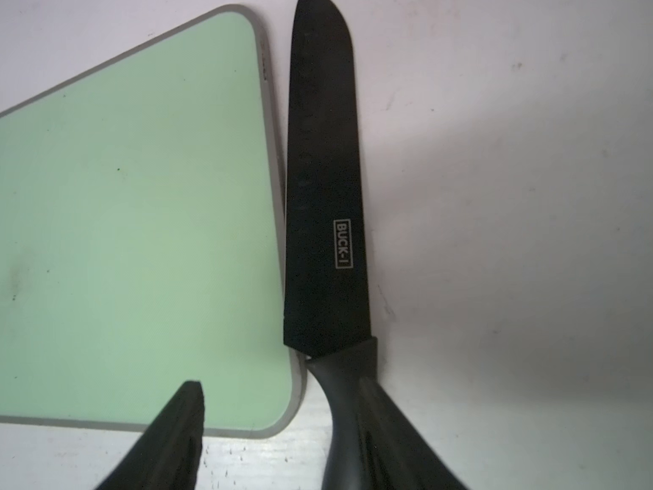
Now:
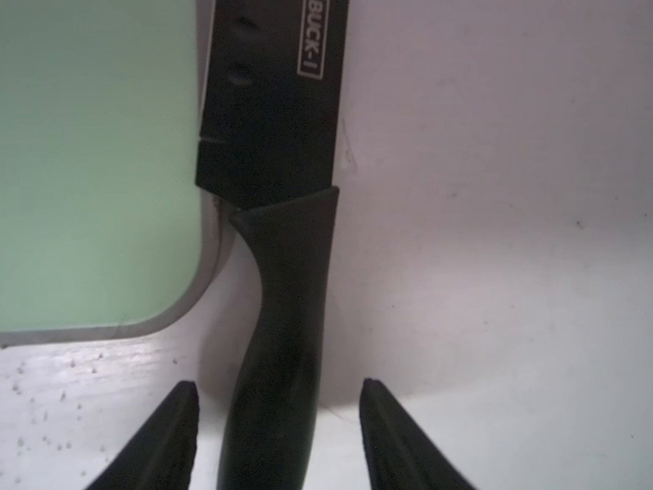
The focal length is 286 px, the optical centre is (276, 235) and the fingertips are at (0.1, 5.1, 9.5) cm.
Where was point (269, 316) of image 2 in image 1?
[337, 427]
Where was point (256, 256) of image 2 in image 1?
[324, 388]
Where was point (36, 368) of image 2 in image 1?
[213, 451]
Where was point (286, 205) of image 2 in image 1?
[337, 356]
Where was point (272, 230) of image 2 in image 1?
[333, 370]
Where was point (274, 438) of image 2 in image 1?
out of view
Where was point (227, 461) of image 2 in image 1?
out of view
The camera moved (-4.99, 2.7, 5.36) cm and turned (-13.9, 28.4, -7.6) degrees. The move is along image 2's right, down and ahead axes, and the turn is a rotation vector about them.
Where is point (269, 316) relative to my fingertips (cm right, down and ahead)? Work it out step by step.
Match in image 1: (337, 427)
Lens distortion: small
Corrected for the turn = (337, 427) rotated by (13.9, -28.4, 7.6) degrees = (173, 340)
Disparity in x = 173 - 269 = -96 px
Pixels from centre = 173 - 276 = -103 px
Depth = (focal length * move right - pixels from centre * move ahead) / disparity = (286 * (-4.99) - (-103) * 5.36) / (-96) = (-1427.14 - (-552.08)) / (-96) = -875.06 / (-96) = 9.1 cm
Right of the camera: about -0.2 cm
Down from the camera: about 2.4 cm
From the fingertips = (right, down, depth) - fingertips = (-0.2, 2.4, 9.1) - (0.1, 5.1, 9.5) = (-0.3, -2.7, -0.4) cm
Between the fingers? no
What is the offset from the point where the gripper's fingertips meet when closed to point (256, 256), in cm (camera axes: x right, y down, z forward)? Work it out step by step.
Match in image 1: (324, 388)
Lens distortion: small
Corrected for the turn = (324, 388) rotated by (13.9, -28.4, 7.6) degrees = (164, 308)
Disparity in x = 164 - 256 = -92 px
Pixels from centre = 164 - 276 = -112 px
Depth = (focal length * move right - pixels from centre * move ahead) / disparity = (286 * (-4.99) - (-112) * 5.36) / (-92) = (-1427.14 - (-600.32)) / (-92) = -826.82 / (-92) = 9.0 cm
Right of the camera = (x - centre x) * depth / focal length = (256 - 276) * 9.0 / 286 = -0.6 cm
Down from the camera = (y - centre y) * depth / focal length = (256 - 235) * 9.0 / 286 = 0.7 cm
From the fingertips = (right, down, depth) - fingertips = (-0.6, 0.7, 9.0) - (0.1, 5.1, 9.5) = (-0.7, -4.4, -0.5) cm
Between the fingers? no
